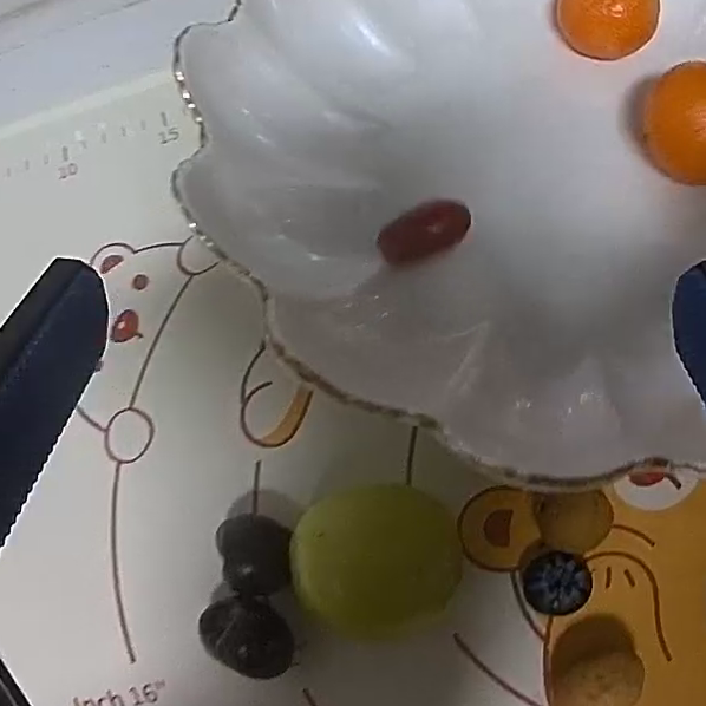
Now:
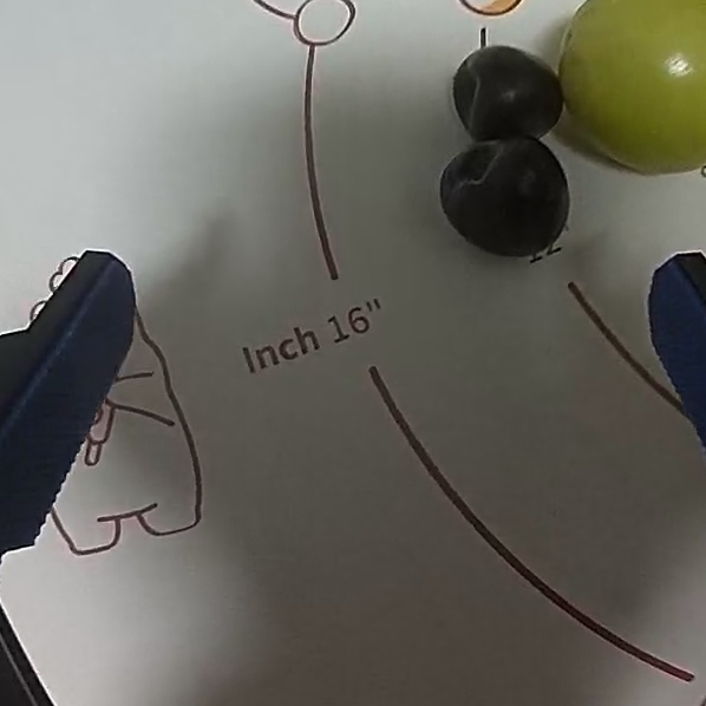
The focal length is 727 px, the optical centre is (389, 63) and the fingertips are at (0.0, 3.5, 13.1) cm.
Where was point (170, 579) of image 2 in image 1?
out of view
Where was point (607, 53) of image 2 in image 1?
[312, 568]
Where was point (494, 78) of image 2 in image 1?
[236, 555]
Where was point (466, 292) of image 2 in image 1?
[229, 684]
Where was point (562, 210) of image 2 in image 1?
[287, 658]
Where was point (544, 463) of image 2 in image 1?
out of view
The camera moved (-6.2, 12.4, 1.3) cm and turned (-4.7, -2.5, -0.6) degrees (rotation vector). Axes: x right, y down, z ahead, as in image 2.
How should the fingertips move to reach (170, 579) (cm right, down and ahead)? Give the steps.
In image 1: out of view, so can't triangulate
Estimated depth ≈ 12.2 cm
Right of the camera ≈ -4.7 cm
Down from the camera ≈ 11.1 cm
Offset = (right, down, depth) − fingertips = (-4.7, 11.1, 12.2) − (0.0, 3.5, 13.1) = (-4.7, 7.6, -0.9) cm
Would closing now pinch that exact spot? no
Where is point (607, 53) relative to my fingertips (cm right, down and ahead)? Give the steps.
In image 1: (312, 568)
Lens distortion: too large to triangulate
Estimated depth ≈ 15.4 cm
Right of the camera ≈ 4.8 cm
Down from the camera ≈ -0.2 cm
Offset = (right, down, depth) − fingertips = (4.8, -0.2, 15.4) − (0.0, 3.5, 13.1) = (4.8, -3.7, 2.3) cm
Would closing now pinch that exact spot? no
